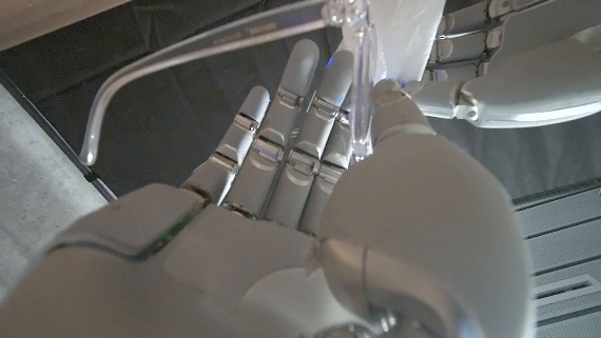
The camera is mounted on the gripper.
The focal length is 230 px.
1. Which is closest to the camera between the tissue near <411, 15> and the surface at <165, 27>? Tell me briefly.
The tissue near <411, 15> is the nearer one.
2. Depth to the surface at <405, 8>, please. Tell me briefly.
Close to 150 millimeters.
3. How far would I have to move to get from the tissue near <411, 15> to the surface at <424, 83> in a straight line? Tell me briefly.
About 42 millimeters apart.
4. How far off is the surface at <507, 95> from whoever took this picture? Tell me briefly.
It's about 134 millimeters away.
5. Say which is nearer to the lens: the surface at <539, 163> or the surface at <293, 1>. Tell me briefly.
The surface at <293, 1> sits closer.
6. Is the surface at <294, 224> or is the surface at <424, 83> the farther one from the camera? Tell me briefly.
The surface at <424, 83> is the farther one.
